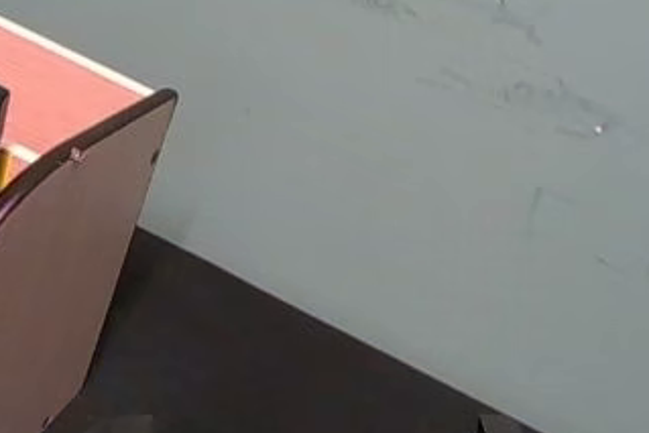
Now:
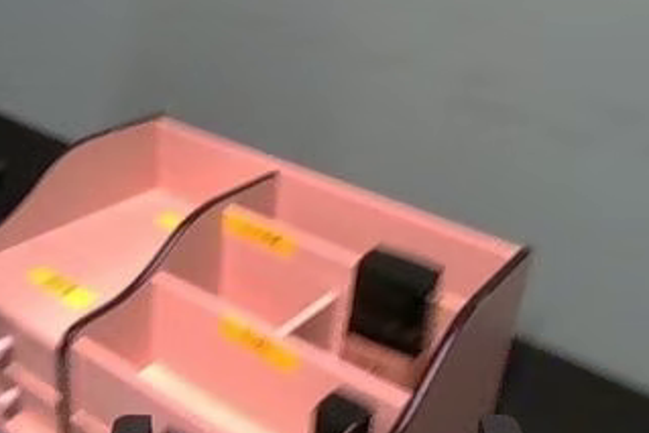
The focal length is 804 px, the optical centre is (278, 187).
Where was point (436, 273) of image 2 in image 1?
out of view
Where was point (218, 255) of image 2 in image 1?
out of view
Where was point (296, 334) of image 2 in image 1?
out of view
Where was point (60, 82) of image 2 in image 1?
out of view
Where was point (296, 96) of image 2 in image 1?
out of view
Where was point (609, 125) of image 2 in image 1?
out of view
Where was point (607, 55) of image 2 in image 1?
out of view
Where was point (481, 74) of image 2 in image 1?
out of view
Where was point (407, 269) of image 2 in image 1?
out of view
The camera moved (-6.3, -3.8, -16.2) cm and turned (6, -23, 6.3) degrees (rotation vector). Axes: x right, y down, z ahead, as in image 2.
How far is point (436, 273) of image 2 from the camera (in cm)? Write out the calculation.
Match in image 1: out of view, so can't triangulate
Depth by eye: about 37.8 cm
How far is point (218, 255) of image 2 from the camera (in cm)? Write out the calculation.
Match in image 1: out of view, so can't triangulate
Depth by eye: about 47.9 cm
